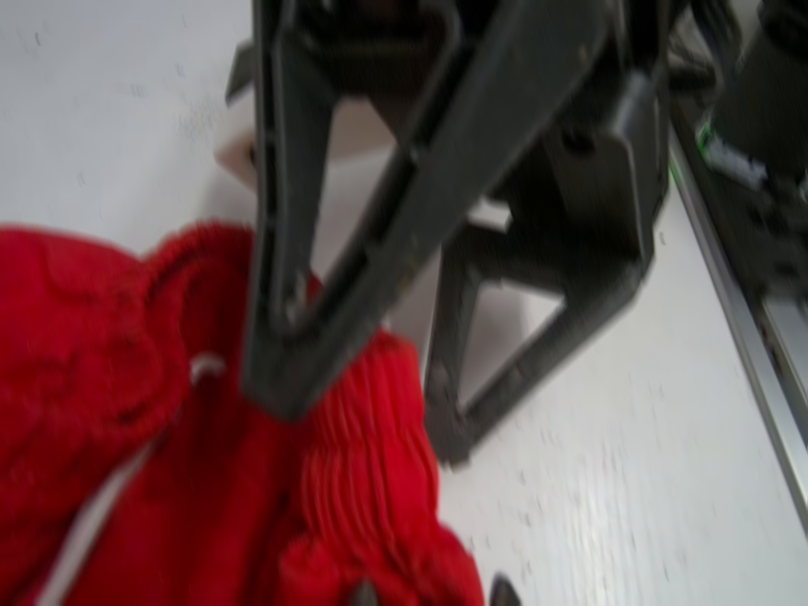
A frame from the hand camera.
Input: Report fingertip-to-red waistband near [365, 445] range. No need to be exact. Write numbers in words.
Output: three centimetres
